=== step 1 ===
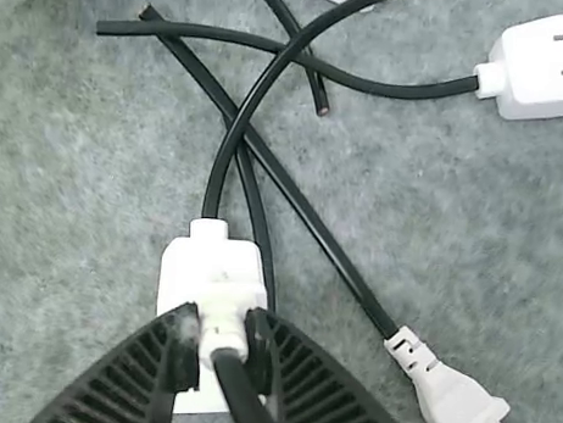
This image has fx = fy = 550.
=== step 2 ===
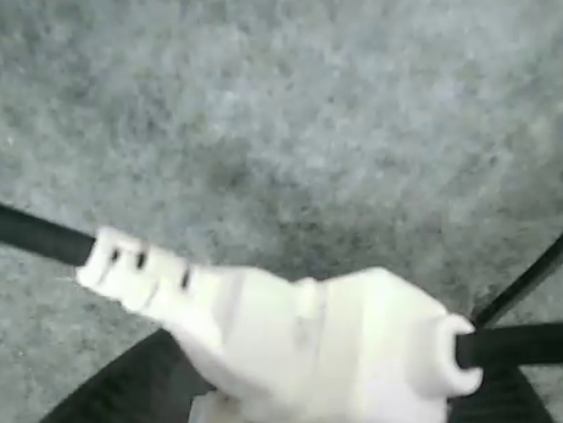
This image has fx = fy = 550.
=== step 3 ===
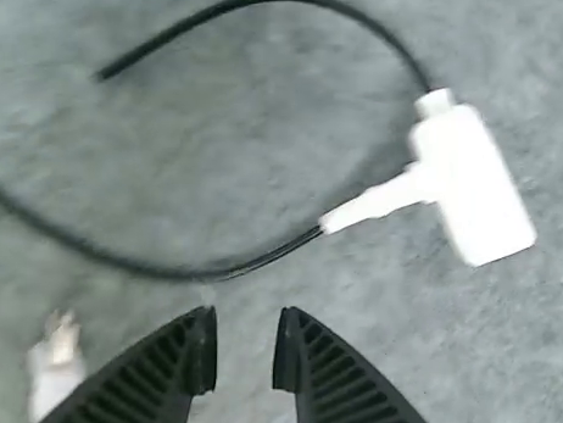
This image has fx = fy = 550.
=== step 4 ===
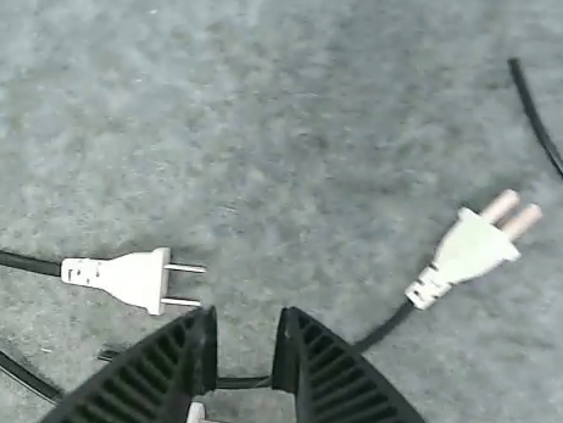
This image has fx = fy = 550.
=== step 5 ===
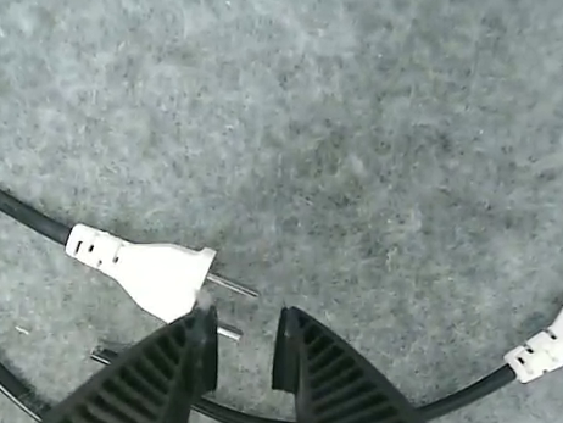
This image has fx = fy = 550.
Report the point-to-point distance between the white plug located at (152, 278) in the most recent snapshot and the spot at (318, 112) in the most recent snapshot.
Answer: From the white plug located at (152, 278) in the most recent snapshot to the spot at (318, 112) in the most recent snapshot it is 0.066 m.
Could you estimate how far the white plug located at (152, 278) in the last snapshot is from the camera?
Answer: The z-distance from the camera to the white plug located at (152, 278) in the last snapshot is 0.146 m.
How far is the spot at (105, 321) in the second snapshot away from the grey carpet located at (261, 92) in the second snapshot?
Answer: The spot at (105, 321) in the second snapshot and the grey carpet located at (261, 92) in the second snapshot are 0.066 m apart.
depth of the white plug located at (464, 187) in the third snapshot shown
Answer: From the look of it, the white plug located at (464, 187) in the third snapshot shown is 0.196 m from the camera.
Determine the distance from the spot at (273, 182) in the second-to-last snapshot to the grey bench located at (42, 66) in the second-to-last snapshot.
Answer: A straight line from the spot at (273, 182) in the second-to-last snapshot to the grey bench located at (42, 66) in the second-to-last snapshot would be 0.097 m long.
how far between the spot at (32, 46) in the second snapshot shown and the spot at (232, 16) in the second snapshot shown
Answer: Between the spot at (32, 46) in the second snapshot shown and the spot at (232, 16) in the second snapshot shown, the distance is 0.036 m.
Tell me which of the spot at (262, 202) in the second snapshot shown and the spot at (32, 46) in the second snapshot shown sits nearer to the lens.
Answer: Comparing how far the spot at (262, 202) in the second snapshot shown and the spot at (32, 46) in the second snapshot shown are from the camera, the nearer is the spot at (32, 46) in the second snapshot shown.
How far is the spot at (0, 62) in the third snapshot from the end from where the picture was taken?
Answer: The distance between the lens and the spot at (0, 62) in the third snapshot from the end is 0.188 m.
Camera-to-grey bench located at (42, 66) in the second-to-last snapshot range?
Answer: In camera coordinates, the grey bench located at (42, 66) in the second-to-last snapshot has a depth of 0.204 m.
